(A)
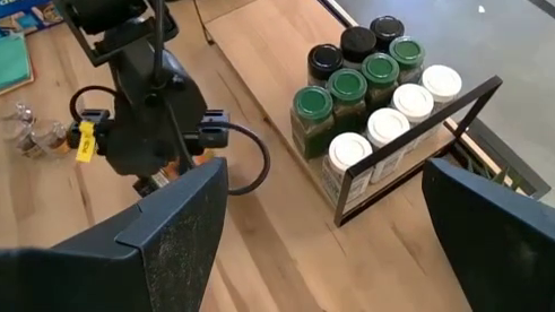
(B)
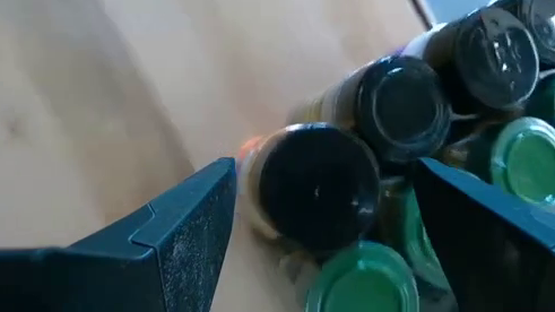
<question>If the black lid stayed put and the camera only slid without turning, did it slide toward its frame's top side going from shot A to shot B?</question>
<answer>Yes</answer>
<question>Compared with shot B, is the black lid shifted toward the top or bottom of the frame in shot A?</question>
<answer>Top</answer>
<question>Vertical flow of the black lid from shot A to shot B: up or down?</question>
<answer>Down</answer>
